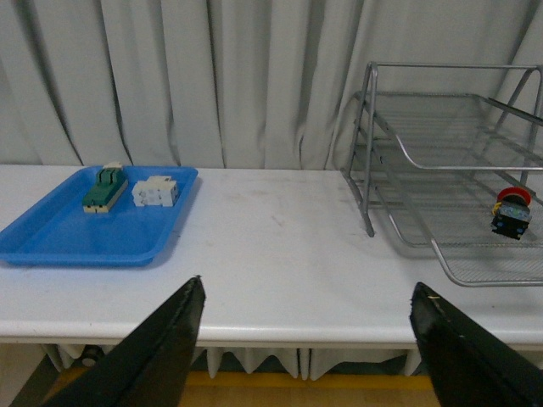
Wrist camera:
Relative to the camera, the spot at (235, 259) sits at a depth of 0.525m.
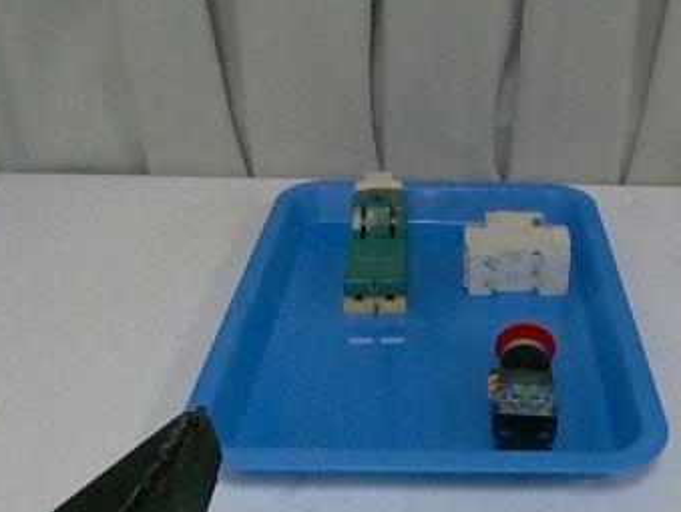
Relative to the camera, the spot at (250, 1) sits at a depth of 0.665m.
